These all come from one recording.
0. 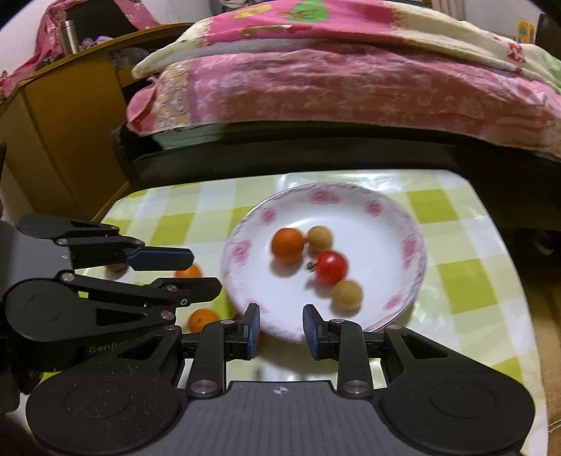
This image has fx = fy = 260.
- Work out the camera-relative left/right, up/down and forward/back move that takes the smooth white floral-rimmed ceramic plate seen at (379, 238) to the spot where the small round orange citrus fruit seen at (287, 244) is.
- 9.2 centimeters left, then 0.7 centimeters down, then 1.5 centimeters back
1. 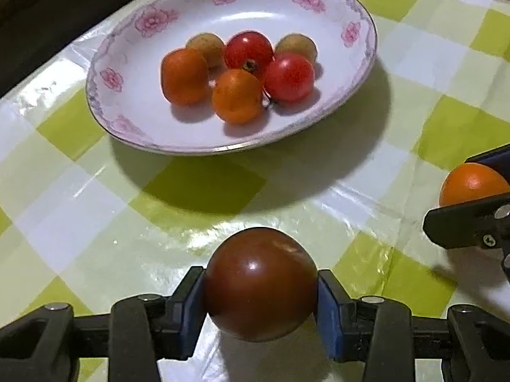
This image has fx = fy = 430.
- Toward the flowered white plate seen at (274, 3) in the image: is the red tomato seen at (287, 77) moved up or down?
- Up
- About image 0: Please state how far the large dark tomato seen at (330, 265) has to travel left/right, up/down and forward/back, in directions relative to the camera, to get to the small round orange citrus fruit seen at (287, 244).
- 3.5 centimeters left, then 1.7 centimeters up, then 1.9 centimeters forward
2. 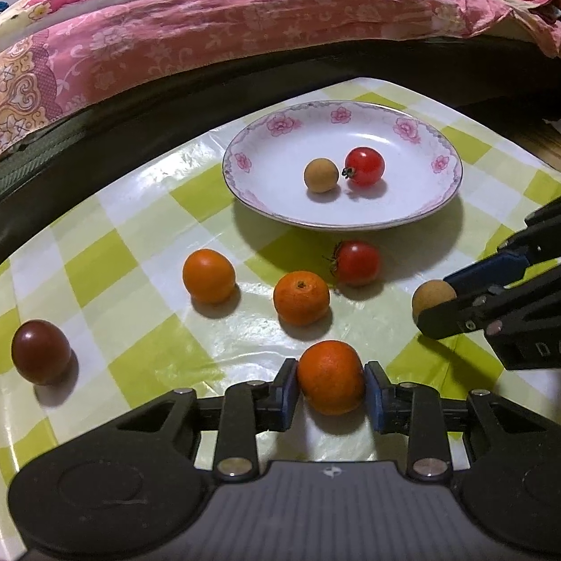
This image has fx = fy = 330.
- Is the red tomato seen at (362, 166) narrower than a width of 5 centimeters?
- Yep
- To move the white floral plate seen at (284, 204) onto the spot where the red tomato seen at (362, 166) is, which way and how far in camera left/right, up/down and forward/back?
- 5.8 centimeters right, then 3.0 centimeters up, then 0.2 centimeters back
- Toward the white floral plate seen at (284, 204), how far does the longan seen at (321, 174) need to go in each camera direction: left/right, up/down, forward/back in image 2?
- 2.7 centimeters left, then 2.2 centimeters down, then 0.4 centimeters forward
